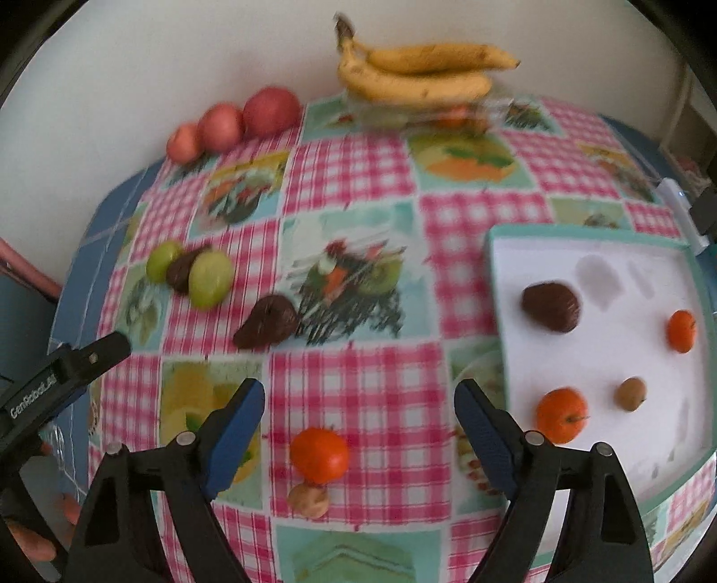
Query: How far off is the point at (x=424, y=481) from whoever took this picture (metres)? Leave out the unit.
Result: 0.146
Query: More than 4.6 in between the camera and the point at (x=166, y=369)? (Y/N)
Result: Y.
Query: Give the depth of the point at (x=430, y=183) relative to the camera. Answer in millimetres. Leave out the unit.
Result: 221
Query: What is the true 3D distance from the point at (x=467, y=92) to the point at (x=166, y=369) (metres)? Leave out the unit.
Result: 0.404
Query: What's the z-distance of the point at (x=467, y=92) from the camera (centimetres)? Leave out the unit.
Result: 20.1
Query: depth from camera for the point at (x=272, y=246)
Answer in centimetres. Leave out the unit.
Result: 23.1
